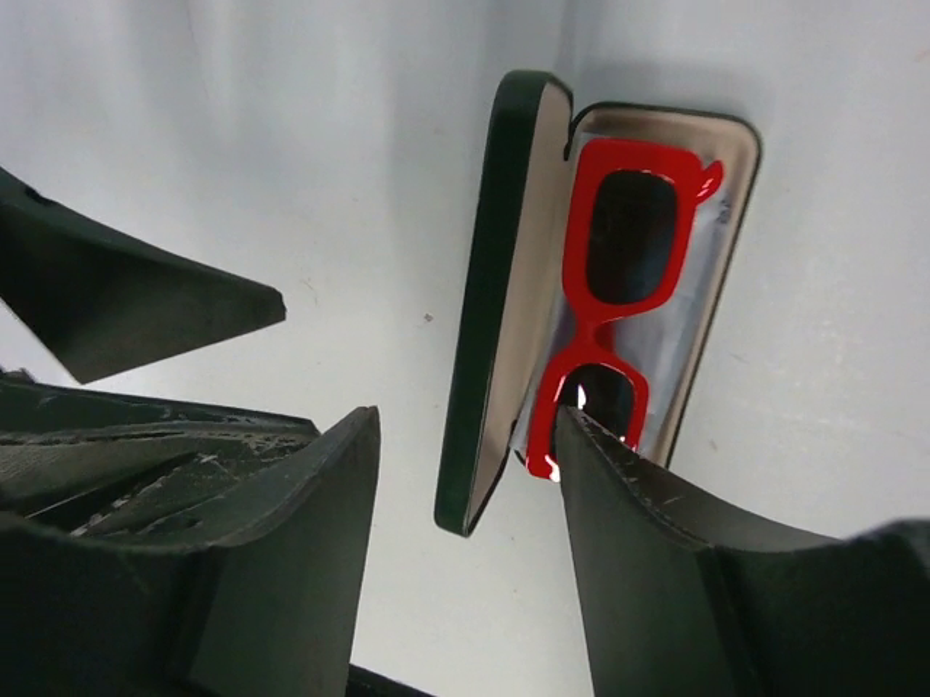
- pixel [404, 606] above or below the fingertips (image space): below
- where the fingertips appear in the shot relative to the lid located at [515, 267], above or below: below
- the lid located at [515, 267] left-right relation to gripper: right
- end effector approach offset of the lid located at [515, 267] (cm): 5.3
